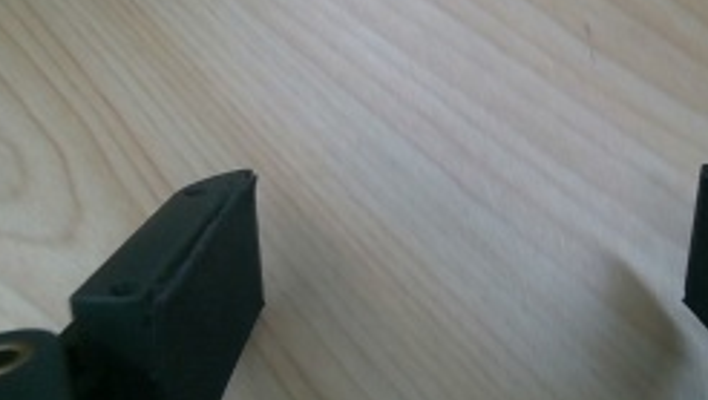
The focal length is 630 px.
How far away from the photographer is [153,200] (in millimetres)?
118

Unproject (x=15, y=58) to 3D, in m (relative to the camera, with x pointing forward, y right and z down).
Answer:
(0.132, -0.067, -0.029)

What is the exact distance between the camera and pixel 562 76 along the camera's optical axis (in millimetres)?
126

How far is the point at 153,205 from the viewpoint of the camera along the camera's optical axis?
0.387ft

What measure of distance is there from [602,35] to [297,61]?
0.066m

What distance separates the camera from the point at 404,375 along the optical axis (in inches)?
4.11

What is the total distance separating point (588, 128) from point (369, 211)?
4.7 cm

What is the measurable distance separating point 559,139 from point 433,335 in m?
0.046

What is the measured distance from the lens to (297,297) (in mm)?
110

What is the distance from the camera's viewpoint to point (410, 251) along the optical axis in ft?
0.370

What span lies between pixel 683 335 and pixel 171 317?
0.086m

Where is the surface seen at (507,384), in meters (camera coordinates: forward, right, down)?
(0.103, 0.026, 0.030)

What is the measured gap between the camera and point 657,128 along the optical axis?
120mm

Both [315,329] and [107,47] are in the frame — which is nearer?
[315,329]

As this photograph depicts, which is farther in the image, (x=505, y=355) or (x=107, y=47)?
(x=107, y=47)

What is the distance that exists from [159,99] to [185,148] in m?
0.013

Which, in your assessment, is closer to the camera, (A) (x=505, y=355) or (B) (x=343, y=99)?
(A) (x=505, y=355)

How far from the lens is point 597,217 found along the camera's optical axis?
0.114 metres

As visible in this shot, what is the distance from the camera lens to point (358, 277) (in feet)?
0.365

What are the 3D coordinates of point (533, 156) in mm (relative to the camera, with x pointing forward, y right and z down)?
(119, 35, -8)
